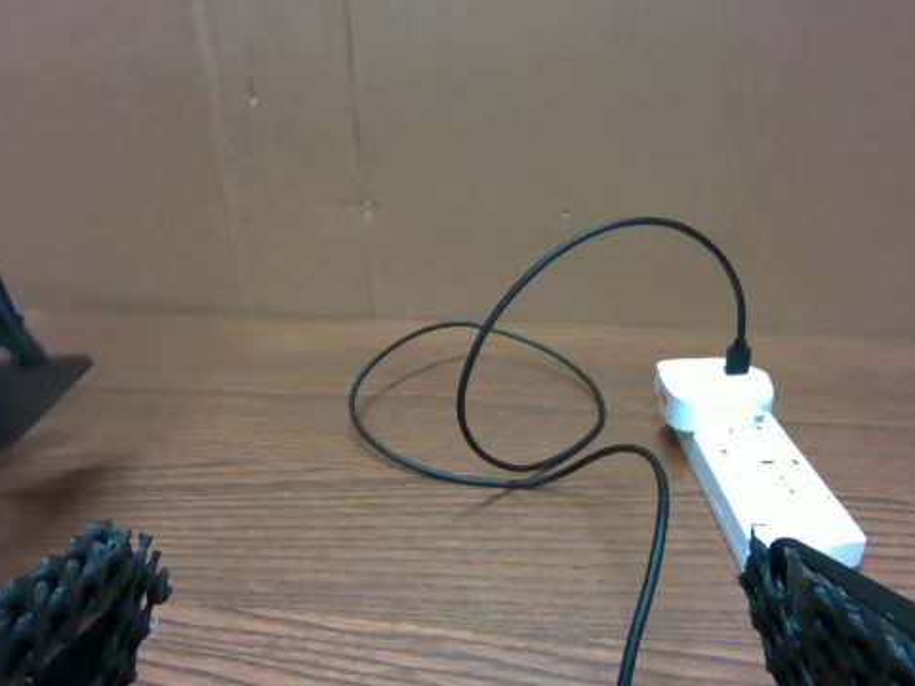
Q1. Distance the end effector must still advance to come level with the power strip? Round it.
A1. 21 cm.

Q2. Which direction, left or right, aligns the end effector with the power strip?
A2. Right.

